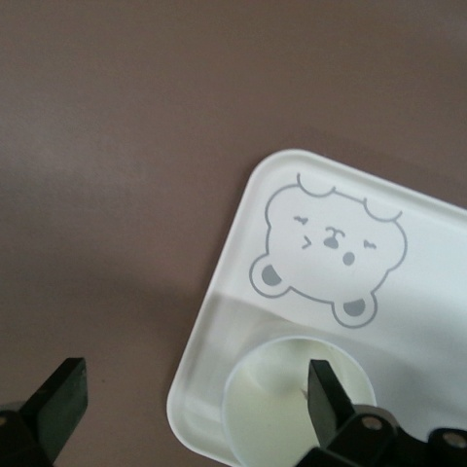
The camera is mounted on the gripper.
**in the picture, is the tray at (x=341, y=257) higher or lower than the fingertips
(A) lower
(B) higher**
B

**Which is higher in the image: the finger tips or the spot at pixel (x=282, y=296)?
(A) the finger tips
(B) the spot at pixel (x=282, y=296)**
B

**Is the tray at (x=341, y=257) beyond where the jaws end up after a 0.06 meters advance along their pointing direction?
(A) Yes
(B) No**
A

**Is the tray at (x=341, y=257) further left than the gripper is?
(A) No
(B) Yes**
A

